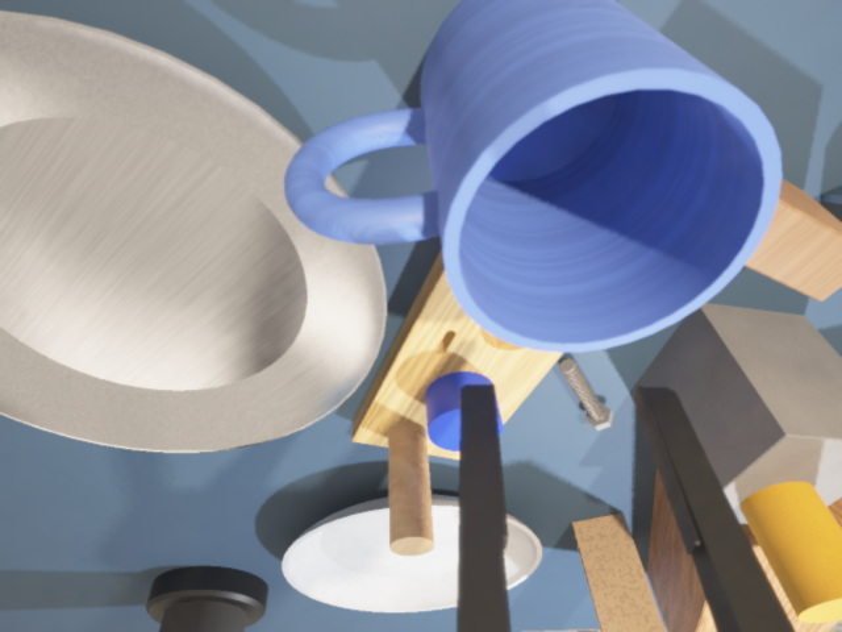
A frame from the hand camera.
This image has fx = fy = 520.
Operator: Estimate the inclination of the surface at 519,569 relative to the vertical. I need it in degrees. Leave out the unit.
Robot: 40
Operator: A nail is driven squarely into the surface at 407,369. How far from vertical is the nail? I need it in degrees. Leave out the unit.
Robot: 0
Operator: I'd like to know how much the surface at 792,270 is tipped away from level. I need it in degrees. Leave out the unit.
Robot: 0
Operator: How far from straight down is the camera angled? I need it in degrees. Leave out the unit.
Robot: 43
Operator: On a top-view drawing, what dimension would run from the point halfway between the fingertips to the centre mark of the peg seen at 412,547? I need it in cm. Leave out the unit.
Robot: 13.7
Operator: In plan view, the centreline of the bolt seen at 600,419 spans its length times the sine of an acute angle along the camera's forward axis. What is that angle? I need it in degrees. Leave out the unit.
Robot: 59
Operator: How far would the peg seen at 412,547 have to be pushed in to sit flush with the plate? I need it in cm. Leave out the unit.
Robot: 5.8
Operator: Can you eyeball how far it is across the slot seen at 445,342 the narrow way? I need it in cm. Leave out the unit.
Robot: 0.5
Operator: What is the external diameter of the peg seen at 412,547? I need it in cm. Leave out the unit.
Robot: 2.0
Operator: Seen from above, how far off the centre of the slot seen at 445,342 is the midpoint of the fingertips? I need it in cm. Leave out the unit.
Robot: 6.9
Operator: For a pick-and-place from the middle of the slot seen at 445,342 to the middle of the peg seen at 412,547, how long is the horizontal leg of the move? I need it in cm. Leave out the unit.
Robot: 6.8
